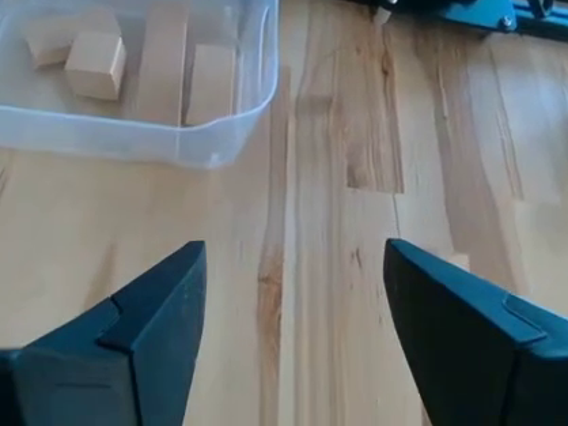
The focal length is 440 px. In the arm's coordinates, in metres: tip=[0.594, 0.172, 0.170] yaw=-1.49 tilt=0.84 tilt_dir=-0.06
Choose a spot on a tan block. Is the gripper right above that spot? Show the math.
Tan block: at (52, 30)
Spot straight below the gripper: (233, 341)
Gap right in the picture ≈ -0.132 m
Gap up in the picture ≈ 0.192 m
Picture right, in the arm's axes = (cos(yaw), sin(yaw)) = (cos(-1.49), sin(-1.49)) = (0.081, -0.997)
Picture up, in the arm's axes = (-sin(yaw), cos(yaw)) = (0.997, 0.081)
Move = gap right × picture right + gap up × picture up = -0.132 × (0.081, -0.997) + 0.192 × (0.997, 0.081) = (0.181, 0.147) m
Goal = tip + move = (0.594, 0.172) + (0.181, 0.147) = (0.775, 0.319) m
Distance to move = √(0.181² + 0.147²) = 0.233 m
Lined up (within 0.02 m)? 0.233 ≥ 0.02, so no
